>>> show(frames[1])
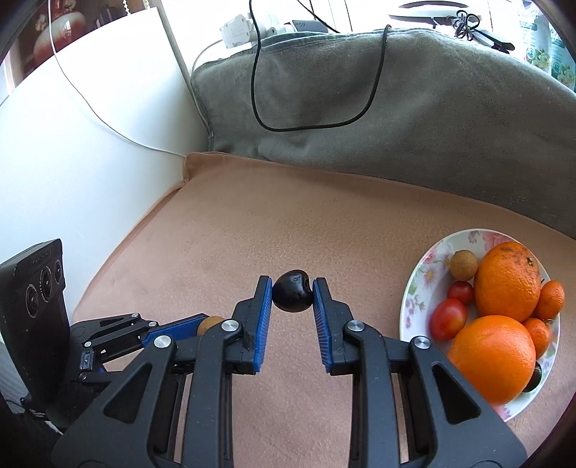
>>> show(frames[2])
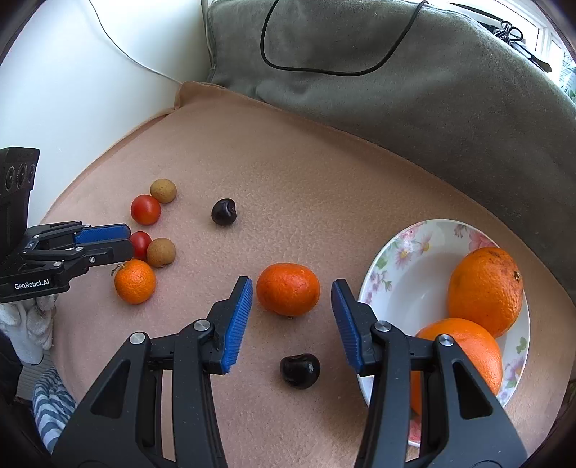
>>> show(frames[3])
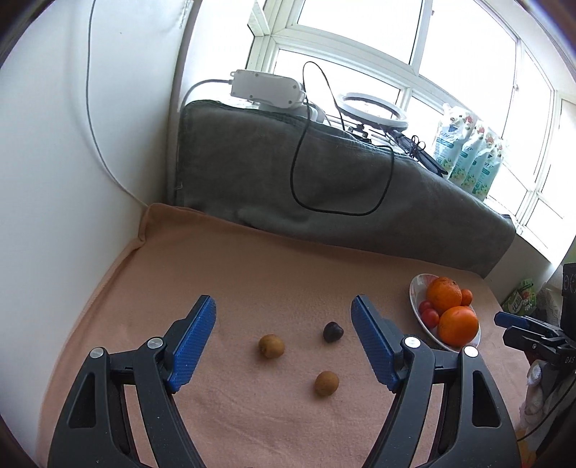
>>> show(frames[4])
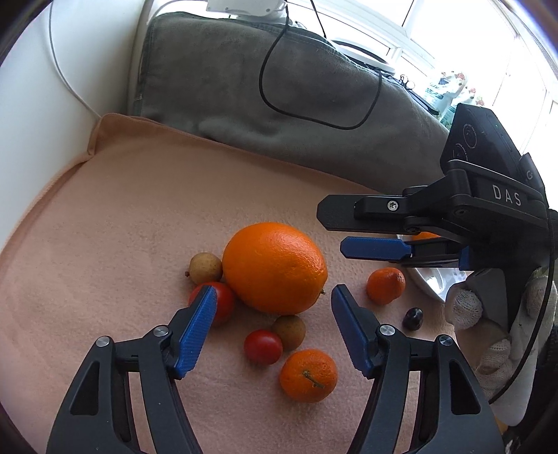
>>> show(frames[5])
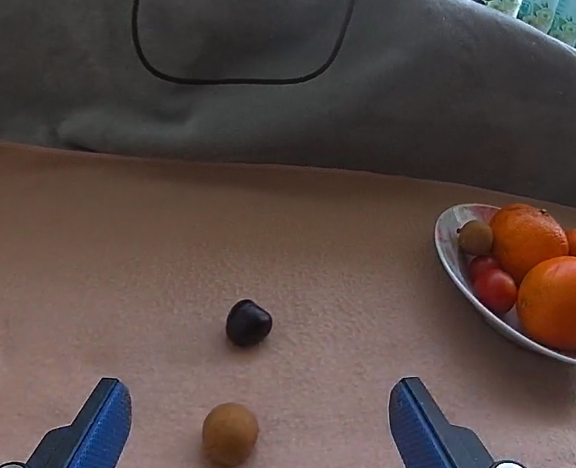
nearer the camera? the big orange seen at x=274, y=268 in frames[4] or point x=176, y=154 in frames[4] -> The big orange seen at x=274, y=268 in frames[4].
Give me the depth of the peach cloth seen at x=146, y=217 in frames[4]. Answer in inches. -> 6.9 in.
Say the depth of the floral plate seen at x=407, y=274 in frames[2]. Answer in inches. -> 5.8 in.
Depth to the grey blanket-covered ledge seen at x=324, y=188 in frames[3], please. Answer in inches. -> 12.9 in.
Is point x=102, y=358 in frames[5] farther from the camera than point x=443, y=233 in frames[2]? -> Yes.
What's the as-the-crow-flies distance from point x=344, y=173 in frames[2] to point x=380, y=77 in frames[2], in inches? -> 4.4 in.
